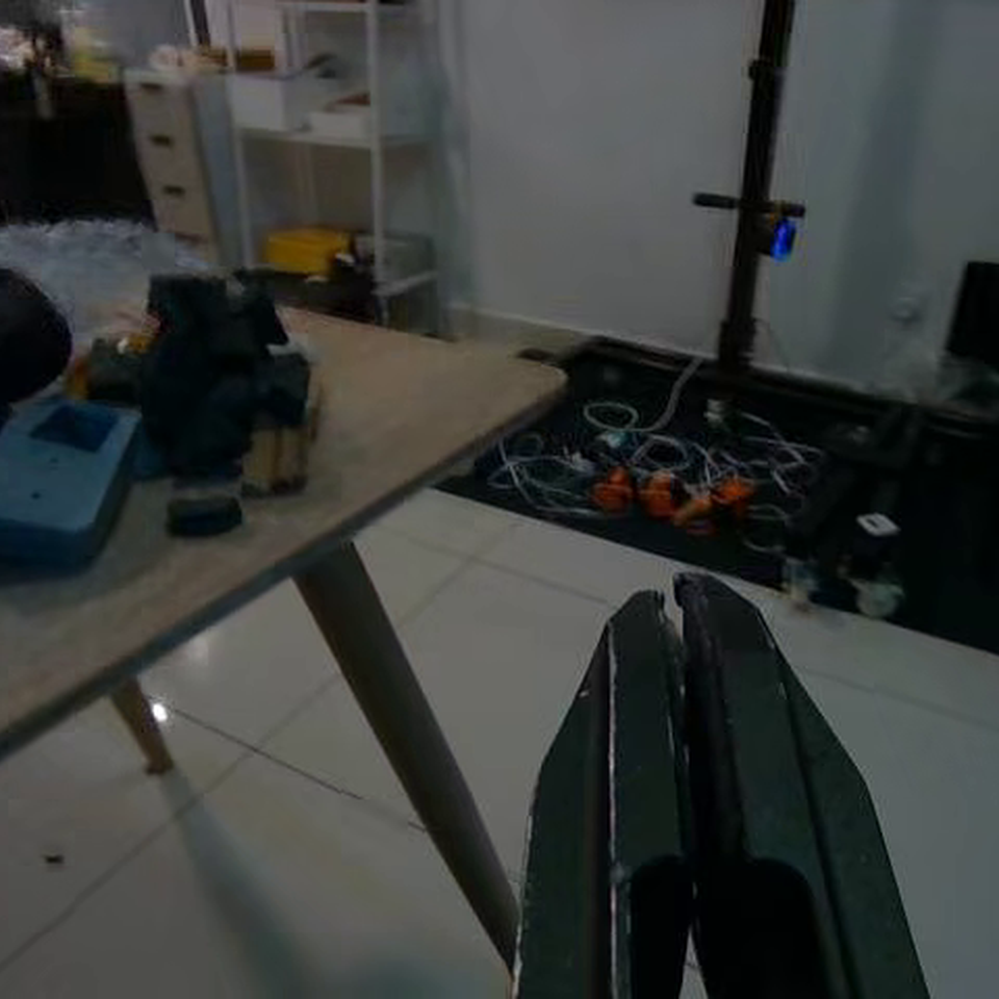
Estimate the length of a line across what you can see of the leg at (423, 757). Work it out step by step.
Actual span ≈ 4.0 cm
Endpoints: (397, 771), (445, 747)
Span in pixels = sqrt((445 - 397)^2 + (771 - 747)^2) = 54 px
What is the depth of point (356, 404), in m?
0.51
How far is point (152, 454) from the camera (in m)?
0.42
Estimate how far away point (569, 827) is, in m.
0.07
